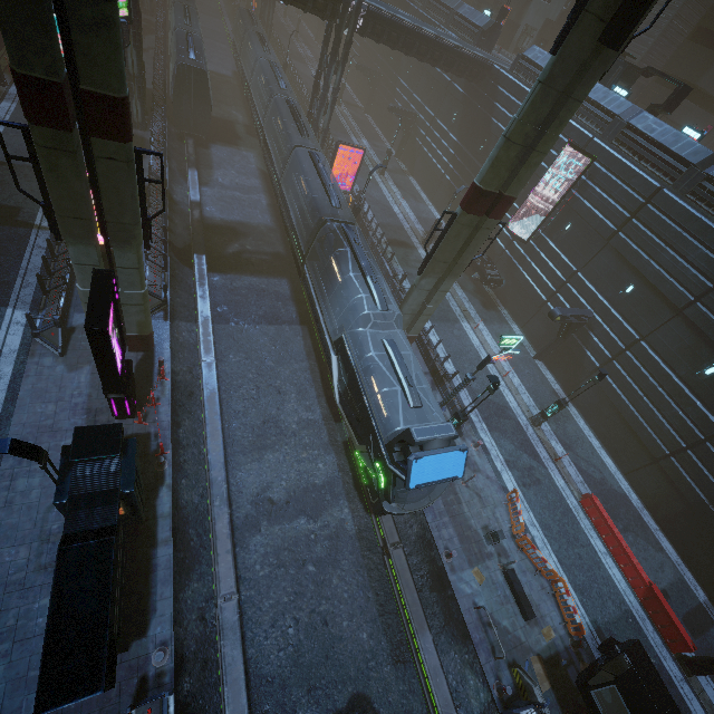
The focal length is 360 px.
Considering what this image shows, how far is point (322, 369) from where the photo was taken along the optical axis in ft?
66.9

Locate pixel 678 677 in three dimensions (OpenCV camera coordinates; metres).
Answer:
(13.89, 13.84, 15.41)

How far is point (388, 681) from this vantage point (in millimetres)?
12750

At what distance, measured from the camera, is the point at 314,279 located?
1988 cm

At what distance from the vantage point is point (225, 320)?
20125 mm

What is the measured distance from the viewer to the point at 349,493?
16.5 metres

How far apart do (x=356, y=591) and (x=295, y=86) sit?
5273 centimetres

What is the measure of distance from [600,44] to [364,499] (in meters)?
18.8

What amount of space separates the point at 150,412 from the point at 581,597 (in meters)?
20.5

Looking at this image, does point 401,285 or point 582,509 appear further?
point 401,285

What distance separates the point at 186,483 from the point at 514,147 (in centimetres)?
1785

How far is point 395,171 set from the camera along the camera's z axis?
39875 mm

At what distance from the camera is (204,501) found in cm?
1415

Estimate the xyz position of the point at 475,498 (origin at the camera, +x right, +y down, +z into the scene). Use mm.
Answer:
(5788, 6875, 17391)

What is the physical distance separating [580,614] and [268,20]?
68.8 metres

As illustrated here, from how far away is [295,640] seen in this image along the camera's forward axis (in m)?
12.5

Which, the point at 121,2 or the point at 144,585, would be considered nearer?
the point at 144,585

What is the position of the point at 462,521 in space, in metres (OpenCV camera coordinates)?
(4.84, 7.55, 16.38)

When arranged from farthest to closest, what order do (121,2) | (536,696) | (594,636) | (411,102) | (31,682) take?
(411,102), (121,2), (594,636), (536,696), (31,682)

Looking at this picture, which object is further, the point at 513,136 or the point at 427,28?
the point at 427,28

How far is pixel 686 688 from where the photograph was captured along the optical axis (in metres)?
15.2

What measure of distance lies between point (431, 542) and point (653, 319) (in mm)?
17920

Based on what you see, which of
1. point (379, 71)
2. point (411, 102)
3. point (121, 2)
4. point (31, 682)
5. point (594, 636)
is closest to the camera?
point (31, 682)
